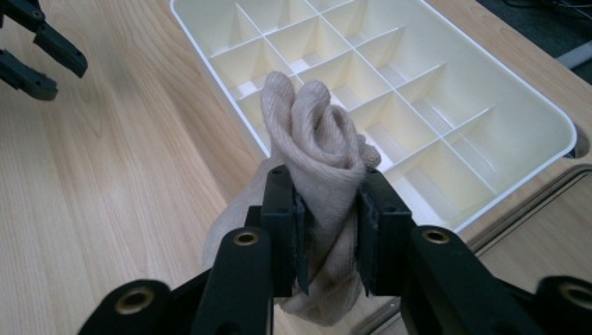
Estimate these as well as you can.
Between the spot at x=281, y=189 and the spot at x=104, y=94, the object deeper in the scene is the spot at x=104, y=94.
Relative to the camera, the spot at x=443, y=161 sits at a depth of 25 cm.
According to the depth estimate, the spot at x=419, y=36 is 29 cm from the camera.
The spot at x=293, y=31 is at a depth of 31 cm.
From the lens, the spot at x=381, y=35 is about 29 cm away.
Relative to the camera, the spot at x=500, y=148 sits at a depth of 27 cm.
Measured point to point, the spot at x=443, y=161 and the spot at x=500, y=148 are 6 cm apart.
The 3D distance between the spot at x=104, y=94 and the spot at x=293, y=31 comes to 21 cm.
